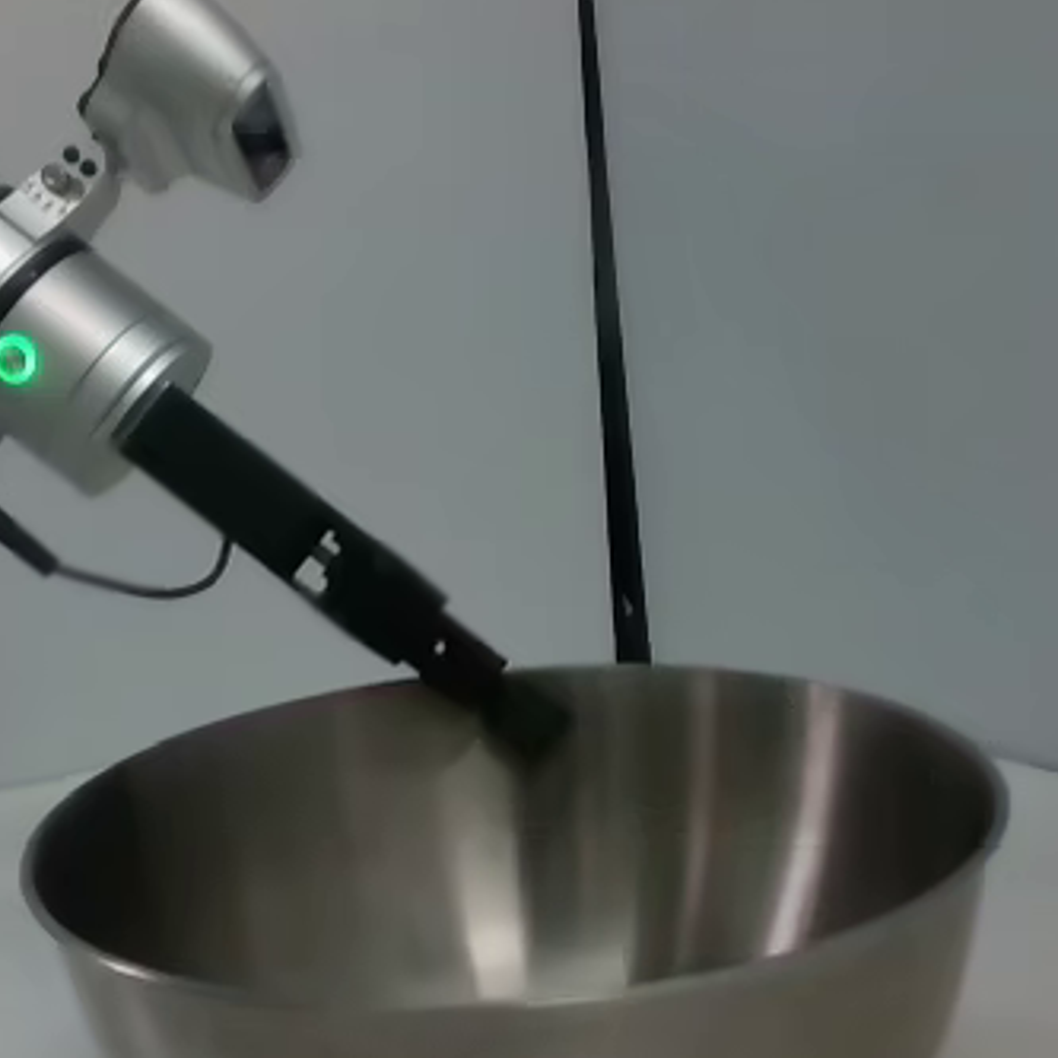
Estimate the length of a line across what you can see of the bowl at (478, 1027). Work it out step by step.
Physical span: about 18.2 cm
Opposite edges: (94, 1031), (964, 949)
Apparent span = sqrt((964 - 94)^2 + (1031 - 949)^2) = 874 px
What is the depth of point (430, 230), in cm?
95.6
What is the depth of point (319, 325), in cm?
93.7
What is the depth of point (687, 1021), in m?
0.36
